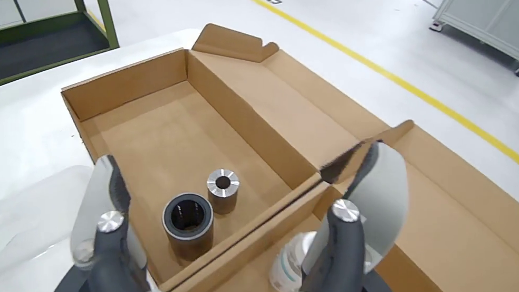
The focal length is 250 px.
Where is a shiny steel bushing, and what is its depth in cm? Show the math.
Position in the image: (223, 200)
Edge pixels: (207, 191), (238, 191)
Apparent span = 238 − 207 = 31 px
Physical span ≈ 3.6 cm
Distance from the camera = focal length × physical span / apparent span = 250 × 3.6 / 31 = 29.0 cm
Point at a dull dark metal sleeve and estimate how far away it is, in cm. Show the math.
Position in the image: (188, 244)
Edge pixels: (163, 227), (213, 227)
Apparent span = 213 − 163 = 50 px
Physical span ≈ 4.9 cm
Distance from the camera = focal length × physical span / apparent span = 250 × 4.9 / 50 = 24.5 cm
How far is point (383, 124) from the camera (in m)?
0.469
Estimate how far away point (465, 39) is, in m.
2.475
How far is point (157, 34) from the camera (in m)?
1.780
